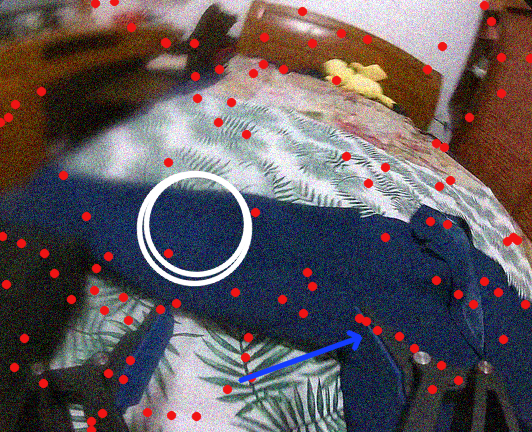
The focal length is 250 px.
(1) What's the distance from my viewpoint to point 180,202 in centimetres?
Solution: ~24.6cm.
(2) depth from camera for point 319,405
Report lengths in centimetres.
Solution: ~14.3cm.
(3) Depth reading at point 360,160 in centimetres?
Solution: ~55.6cm.
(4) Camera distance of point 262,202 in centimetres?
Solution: ~26.9cm.
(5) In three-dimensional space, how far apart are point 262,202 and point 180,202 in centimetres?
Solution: ~8.8cm.
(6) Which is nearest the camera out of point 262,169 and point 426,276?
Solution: Point 426,276.
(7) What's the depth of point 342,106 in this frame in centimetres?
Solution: ~117.2cm.
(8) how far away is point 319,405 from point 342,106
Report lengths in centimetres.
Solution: ~130.3cm.
